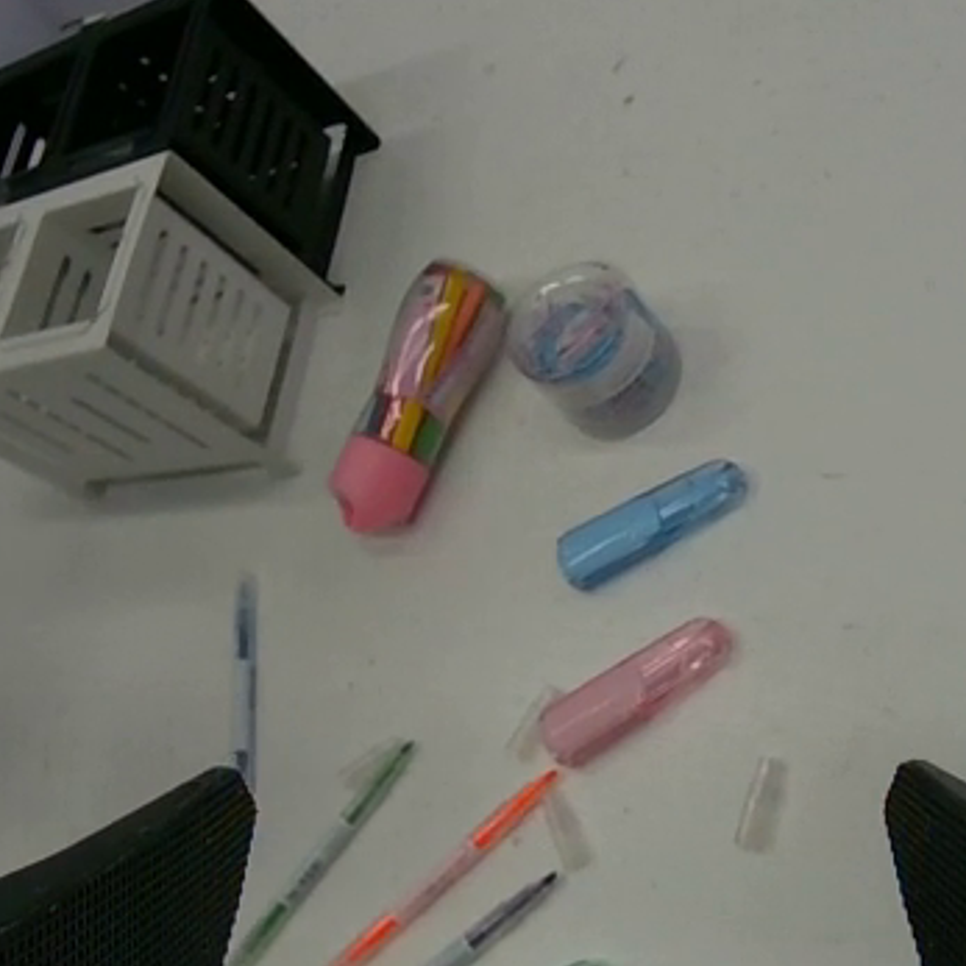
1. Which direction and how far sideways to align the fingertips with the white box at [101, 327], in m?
0.211 m left, roughly.
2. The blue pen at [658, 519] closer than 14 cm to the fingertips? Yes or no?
No
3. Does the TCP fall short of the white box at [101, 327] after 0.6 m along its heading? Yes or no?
No
